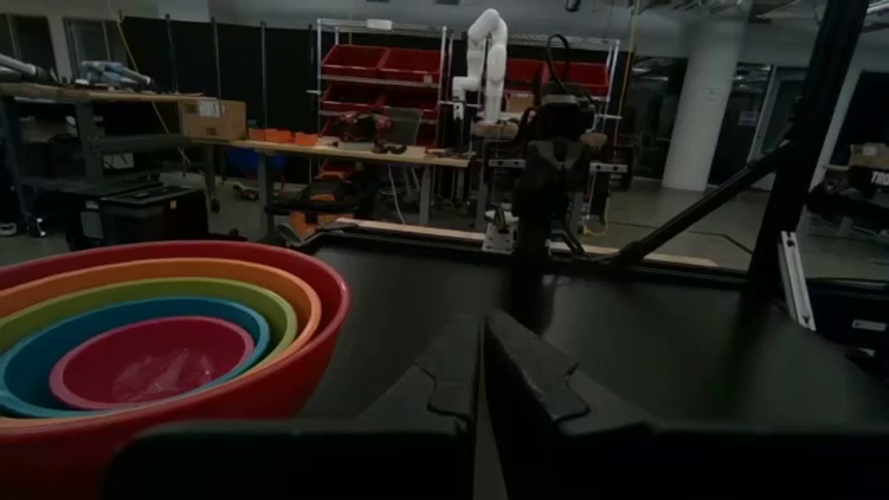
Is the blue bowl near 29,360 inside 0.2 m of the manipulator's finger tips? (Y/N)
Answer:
N
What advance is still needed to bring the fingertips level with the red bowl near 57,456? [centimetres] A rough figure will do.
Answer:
6 cm
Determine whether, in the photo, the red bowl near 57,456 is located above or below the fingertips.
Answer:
below
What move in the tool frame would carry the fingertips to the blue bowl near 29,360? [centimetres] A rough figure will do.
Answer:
left: 29 cm, then down: 11 cm, then forward: 15 cm
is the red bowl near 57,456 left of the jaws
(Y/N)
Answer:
Y
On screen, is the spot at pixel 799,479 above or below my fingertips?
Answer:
below
